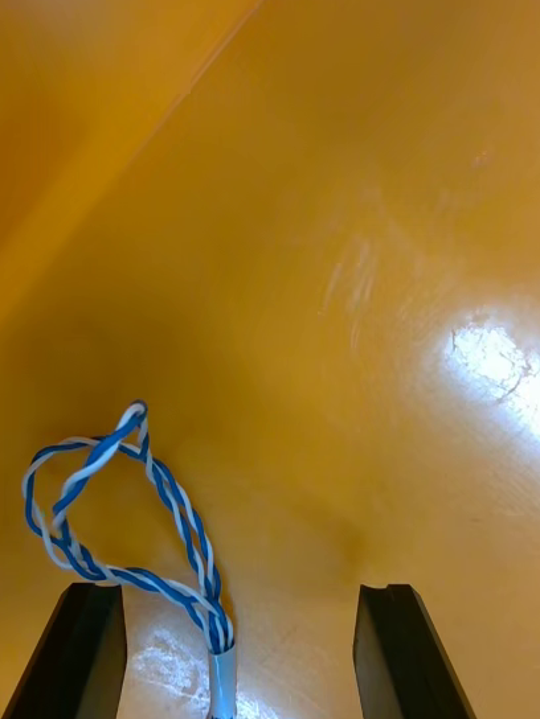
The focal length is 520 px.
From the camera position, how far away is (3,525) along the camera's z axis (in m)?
0.111

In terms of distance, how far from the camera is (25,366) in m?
0.102

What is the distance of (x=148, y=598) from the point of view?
0.116 metres

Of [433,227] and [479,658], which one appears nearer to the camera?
[433,227]

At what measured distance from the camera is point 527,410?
108mm

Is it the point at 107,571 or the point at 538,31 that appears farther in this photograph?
the point at 107,571

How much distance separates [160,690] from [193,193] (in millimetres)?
112

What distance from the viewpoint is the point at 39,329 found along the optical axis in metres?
0.100

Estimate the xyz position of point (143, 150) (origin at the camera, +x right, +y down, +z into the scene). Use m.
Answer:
(-0.023, -0.038, 0.092)

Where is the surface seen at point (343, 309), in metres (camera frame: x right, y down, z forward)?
(0.014, -0.010, 0.101)

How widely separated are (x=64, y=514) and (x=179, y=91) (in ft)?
0.289

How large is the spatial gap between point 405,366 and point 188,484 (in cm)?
5.1

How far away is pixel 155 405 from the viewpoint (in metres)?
0.105

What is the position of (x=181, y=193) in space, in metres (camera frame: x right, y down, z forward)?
(-0.016, -0.031, 0.095)

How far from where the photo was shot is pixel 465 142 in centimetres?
9.4

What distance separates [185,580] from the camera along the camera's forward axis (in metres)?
0.115

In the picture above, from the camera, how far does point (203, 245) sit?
0.320 ft

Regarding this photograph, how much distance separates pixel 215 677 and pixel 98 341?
8.1 cm

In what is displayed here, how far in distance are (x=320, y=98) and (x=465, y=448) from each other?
74mm

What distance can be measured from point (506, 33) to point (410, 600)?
10.2 cm
